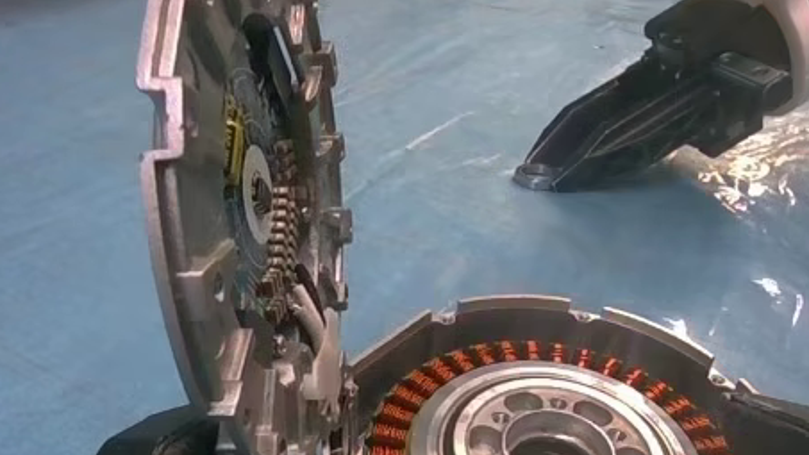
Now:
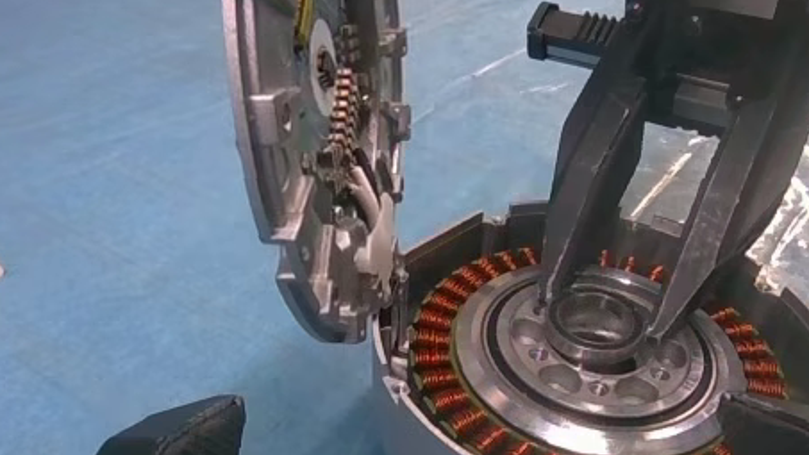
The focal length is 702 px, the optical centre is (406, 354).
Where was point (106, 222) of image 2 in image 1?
[19, 323]
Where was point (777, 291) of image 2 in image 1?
[730, 384]
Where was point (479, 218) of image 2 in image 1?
[428, 318]
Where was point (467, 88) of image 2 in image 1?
[399, 163]
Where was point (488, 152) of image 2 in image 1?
[424, 230]
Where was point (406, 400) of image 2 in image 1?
out of view
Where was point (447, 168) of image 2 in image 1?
[383, 249]
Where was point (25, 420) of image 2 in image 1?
out of view
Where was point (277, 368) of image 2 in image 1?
out of view
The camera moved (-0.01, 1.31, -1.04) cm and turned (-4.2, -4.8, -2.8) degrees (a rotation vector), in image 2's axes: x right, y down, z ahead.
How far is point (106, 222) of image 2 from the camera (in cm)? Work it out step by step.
Match in image 1: (19, 323)
Lens distortion: small
With the camera's turn undone = (19, 323) rotated by (4.2, 4.8, 2.8) degrees = (93, 257)
Shift in y = 257 - 222 = 35 px
Pixels from centre = 257 - 354 = -97 px
Depth = (focal length × move down - pixels from centre × move ahead) / shift = (702 × 1.31 - (-97) × (-1.04)) / 35 = (919.62 - 100.88) / 35 = 818.74 / 35 = 23.4 cm
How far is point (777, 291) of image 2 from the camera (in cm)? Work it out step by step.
Match in image 1: (730, 384)
Lens distortion: small
With the camera's turn undone = (730, 384) rotated by (4.2, 4.8, 2.8) degrees = (803, 351)
Shift in y = 351 - 291 = 60 px
Pixels from centre = 351 - 354 = -3 px
Depth = (focal length × move down - pixels from centre × move ahead) / shift = (702 × 1.31 - (-3) × (-1.04)) / 60 = (919.62 - 3.12) / 60 = 916.5 / 60 = 15.3 cm
